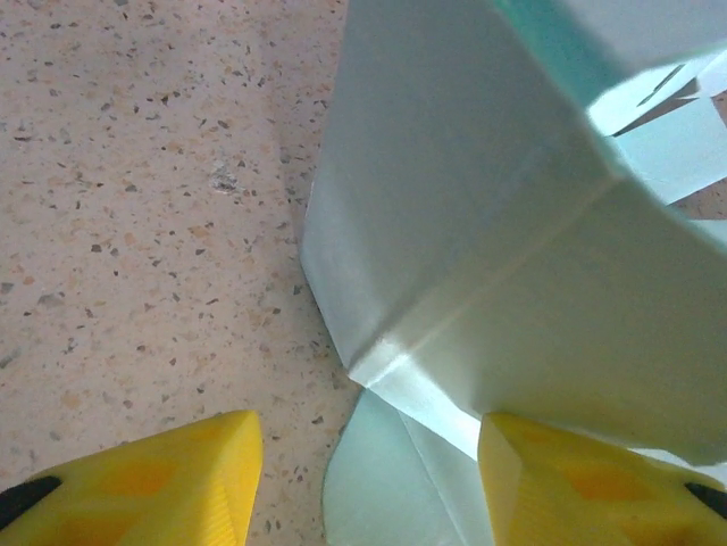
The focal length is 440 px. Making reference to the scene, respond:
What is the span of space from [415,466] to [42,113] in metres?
0.146

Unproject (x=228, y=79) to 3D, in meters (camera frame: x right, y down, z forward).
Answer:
(-0.045, -0.064, 0.147)

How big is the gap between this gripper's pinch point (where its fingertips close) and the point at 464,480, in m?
0.053

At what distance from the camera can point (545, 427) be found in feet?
0.266

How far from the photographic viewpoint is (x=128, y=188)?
12.5 centimetres

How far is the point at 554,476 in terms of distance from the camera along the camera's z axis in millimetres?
66

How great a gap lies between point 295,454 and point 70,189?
3.73 inches

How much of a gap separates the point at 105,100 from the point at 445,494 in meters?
0.153

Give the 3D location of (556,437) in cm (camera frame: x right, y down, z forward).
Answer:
(3.4, 2.9, 7.7)

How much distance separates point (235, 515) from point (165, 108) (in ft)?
0.384

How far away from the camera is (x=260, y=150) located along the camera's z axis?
5.59 inches

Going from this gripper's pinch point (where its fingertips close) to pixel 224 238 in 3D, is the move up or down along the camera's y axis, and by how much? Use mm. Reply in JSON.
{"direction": "up", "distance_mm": 44}

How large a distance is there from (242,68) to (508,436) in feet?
0.455

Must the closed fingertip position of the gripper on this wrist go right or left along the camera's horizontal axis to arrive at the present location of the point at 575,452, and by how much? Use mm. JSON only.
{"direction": "right", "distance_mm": 33}

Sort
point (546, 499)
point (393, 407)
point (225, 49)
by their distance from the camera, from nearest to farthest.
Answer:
point (546, 499)
point (393, 407)
point (225, 49)

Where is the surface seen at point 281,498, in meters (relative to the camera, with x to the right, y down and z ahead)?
(-0.021, 0.058, 0.113)

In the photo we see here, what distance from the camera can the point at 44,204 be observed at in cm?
11.7

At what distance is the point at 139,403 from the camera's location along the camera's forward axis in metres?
0.110

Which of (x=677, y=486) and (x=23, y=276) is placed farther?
(x=23, y=276)

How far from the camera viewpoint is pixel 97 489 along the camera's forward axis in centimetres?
6.2

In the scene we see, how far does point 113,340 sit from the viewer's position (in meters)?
0.112

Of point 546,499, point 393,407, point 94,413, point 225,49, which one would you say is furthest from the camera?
point 225,49

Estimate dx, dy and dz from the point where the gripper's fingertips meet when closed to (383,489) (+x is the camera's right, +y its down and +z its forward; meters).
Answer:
(0.004, 0.026, 0.028)

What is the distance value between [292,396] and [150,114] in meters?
0.095

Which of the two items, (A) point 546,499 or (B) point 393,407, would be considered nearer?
(A) point 546,499

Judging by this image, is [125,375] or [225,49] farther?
[225,49]

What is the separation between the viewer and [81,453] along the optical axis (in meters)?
0.103
